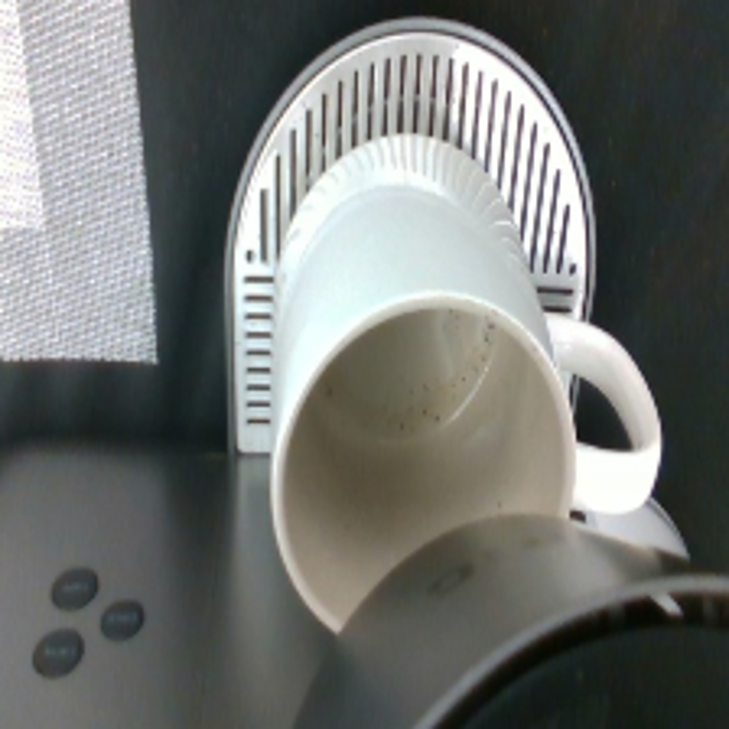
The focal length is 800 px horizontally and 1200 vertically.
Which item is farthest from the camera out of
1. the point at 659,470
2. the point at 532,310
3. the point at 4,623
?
the point at 659,470

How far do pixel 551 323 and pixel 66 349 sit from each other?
20.5 cm

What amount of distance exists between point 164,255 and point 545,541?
24.6 cm

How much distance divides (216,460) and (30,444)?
8.0cm

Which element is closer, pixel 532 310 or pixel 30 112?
pixel 532 310

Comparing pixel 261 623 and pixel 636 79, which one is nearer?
pixel 261 623

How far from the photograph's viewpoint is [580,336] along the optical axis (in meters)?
0.306

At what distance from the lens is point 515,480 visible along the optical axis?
285 mm

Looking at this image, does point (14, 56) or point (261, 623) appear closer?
point (261, 623)

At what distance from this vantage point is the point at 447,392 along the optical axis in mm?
331

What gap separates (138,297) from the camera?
341 mm

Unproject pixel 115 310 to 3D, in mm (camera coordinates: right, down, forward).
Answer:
(-111, -15, 342)

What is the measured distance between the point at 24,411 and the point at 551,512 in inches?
9.18

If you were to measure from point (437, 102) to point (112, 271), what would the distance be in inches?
5.70

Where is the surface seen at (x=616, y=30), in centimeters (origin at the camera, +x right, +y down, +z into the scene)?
(9.4, -8.7, 31.6)

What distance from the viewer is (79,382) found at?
0.352 m

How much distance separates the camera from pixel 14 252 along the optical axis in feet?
1.091

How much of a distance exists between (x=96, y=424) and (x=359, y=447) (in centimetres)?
12.1

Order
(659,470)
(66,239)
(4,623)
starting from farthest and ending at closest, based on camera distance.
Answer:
(659,470) → (66,239) → (4,623)

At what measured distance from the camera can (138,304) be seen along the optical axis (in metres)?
0.342

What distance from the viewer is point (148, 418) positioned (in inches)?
14.00

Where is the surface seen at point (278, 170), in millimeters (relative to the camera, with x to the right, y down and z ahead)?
(-37, -49, 301)

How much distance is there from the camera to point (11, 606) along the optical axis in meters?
0.285
